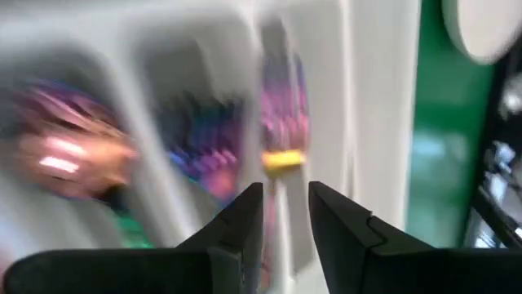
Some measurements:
Query: Please report the distance between the fingertips and the white tray at (371, 122).
Result: Estimated at 15.2 centimeters.
